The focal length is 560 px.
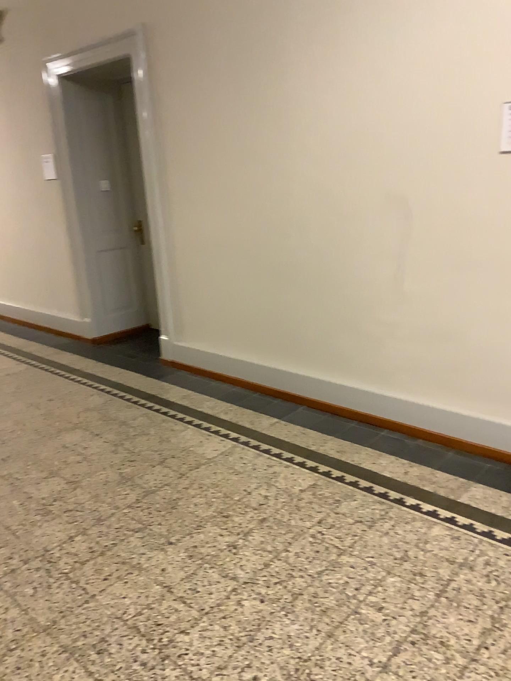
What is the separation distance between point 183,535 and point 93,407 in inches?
66.3

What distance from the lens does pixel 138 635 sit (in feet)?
6.37

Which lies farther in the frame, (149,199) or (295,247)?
(149,199)

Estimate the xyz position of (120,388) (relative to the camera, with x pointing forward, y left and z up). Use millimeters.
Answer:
(4207, 1005, -414)

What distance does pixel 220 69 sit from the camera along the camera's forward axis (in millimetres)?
3629

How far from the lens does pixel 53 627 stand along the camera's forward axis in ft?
6.57

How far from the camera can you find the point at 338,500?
2.67 metres

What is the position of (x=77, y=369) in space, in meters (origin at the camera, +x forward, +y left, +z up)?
(4.62, 1.45, -0.30)

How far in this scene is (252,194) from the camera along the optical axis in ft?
12.0

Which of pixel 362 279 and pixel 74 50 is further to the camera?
pixel 74 50

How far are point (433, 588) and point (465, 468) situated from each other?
0.91m

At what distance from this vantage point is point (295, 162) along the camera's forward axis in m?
3.37

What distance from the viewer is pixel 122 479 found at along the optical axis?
2965 millimetres

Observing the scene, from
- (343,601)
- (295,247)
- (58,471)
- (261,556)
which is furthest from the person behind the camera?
(295,247)

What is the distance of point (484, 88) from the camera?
257 cm

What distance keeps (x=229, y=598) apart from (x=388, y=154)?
2258 mm

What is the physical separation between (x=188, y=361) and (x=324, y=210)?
173 centimetres

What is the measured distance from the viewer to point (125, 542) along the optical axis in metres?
2.44

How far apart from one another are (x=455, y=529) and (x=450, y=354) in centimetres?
97

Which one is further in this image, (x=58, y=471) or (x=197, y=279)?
(x=197, y=279)

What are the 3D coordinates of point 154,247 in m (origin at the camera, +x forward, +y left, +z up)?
(4.39, 0.78, 0.67)

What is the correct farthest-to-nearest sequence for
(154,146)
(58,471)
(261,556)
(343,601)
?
(154,146) > (58,471) > (261,556) > (343,601)

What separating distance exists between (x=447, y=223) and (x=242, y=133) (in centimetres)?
149
